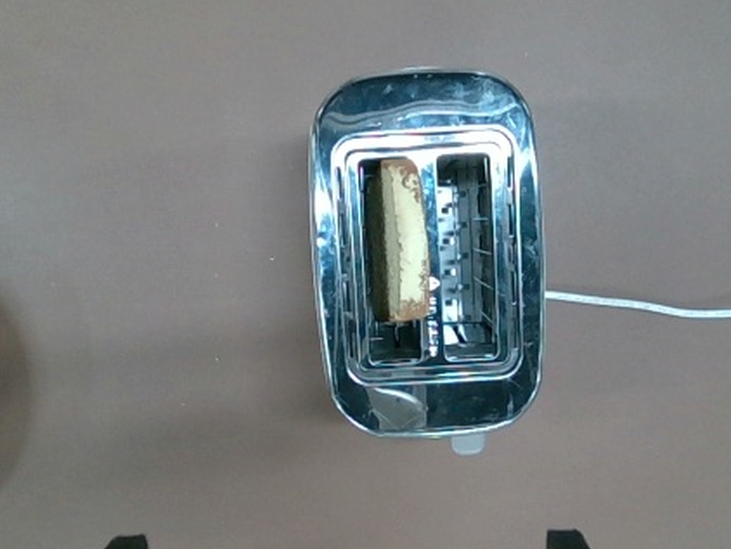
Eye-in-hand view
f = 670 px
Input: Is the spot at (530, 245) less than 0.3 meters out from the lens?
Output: no
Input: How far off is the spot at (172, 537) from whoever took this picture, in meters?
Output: ~0.669 meters
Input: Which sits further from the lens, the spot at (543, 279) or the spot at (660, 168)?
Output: the spot at (660, 168)
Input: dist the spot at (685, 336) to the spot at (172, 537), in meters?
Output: ~0.542 meters
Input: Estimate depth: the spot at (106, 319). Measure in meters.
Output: ~0.654 meters
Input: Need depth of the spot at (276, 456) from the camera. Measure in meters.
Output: ~0.657 meters
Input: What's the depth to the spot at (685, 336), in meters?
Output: ~0.627 meters
